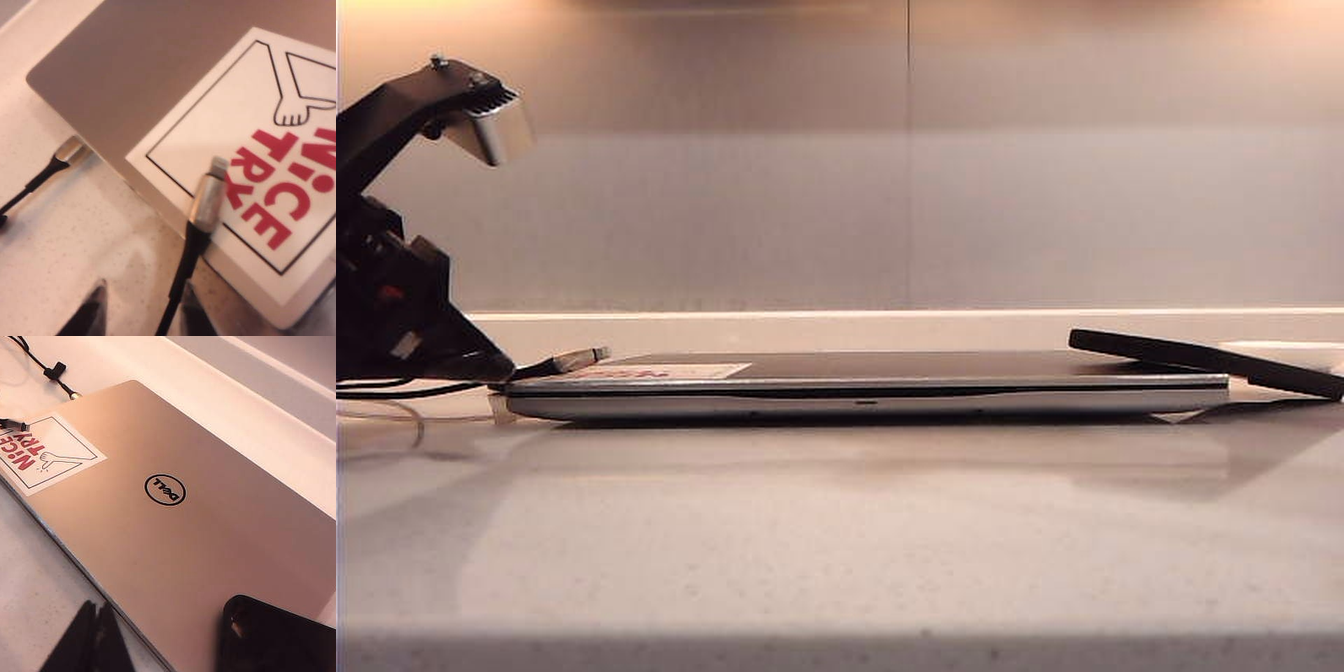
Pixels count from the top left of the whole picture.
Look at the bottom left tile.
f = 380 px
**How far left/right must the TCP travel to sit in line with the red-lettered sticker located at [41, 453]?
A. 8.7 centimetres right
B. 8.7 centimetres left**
B.

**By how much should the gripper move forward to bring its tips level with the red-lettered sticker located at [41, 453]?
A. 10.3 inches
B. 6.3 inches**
A.

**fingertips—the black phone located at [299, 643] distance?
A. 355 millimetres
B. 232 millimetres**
B.

